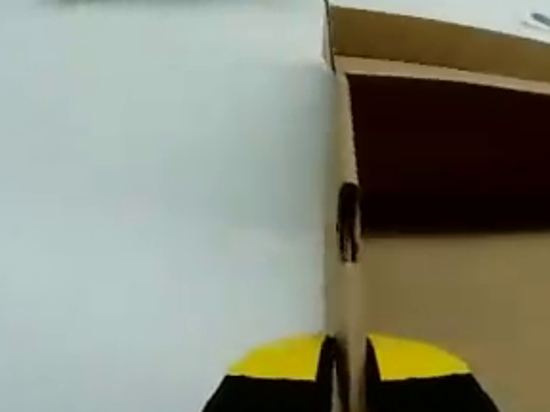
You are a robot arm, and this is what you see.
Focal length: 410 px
[request] Tell me the distance from the viewpoint to the surface at (167, 25). Tell me briefly.
[reply] Approximately 0.371m.
[request] Along the viewing direction, how far away is the surface at (447, 180)? Tell me briefly.
[reply] Approximately 0.197m.
[request] What's the depth of the brown cardboard shoe box at (547, 277) in this frame? Answer in a sentence.
[reply] I'd say 0.175m.
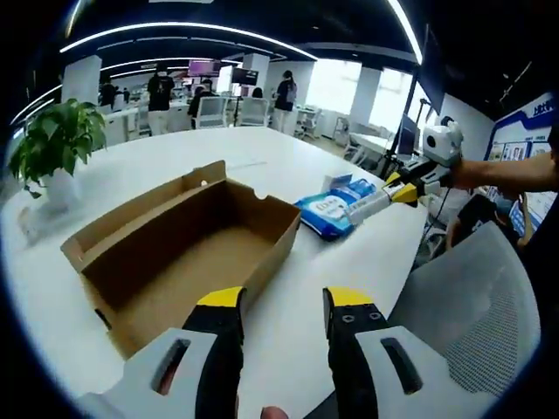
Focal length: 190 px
[request] Tell me the distance from the viewpoint to the open cardboard shoe box at (188, 249). Tell me briefly.
[reply] Approximately 0.275m.
[request] Along the viewing direction, how far away is the bottle at (367, 206)? Tell me briefly.
[reply] Approximately 0.288m.
[request] What's the depth of the blue wipes pack at (327, 215) in this frame? Answer in a sentence.
[reply] I'd say 0.382m.
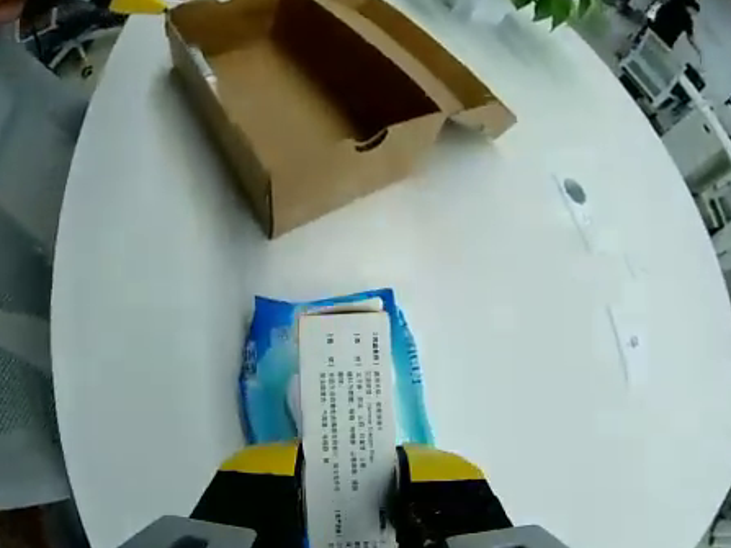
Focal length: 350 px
[request] Tell me the distance from the viewpoint to the white counter at (499, 272). Tell me briefly.
[reply] Approximately 0.316m.
[request] Along the viewing direction, how far away is the blue soft pack at (270, 380)? Tell me briefly.
[reply] Approximately 0.205m.
[request] What's the depth of the surface at (584, 87) in this frame? Answer in a sentence.
[reply] I'd say 0.569m.
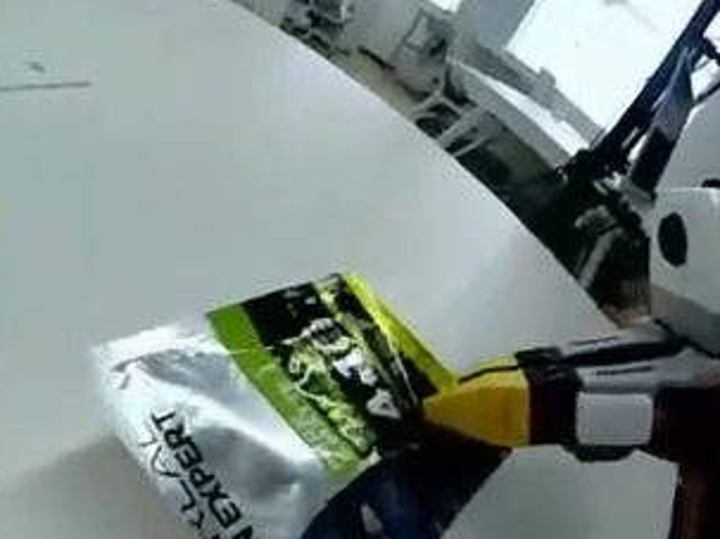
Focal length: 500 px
[request] Tell me the distance from the viewpoint to the surface at (207, 46). Tell me briefly.
[reply] Approximately 0.525m.
[request] Along the viewing direction, how far away is the surface at (464, 283)? Tell me briefly.
[reply] Approximately 0.392m.
[request] What's the depth of the surface at (15, 352) in this frame? Answer in a sentence.
[reply] I'd say 0.154m.
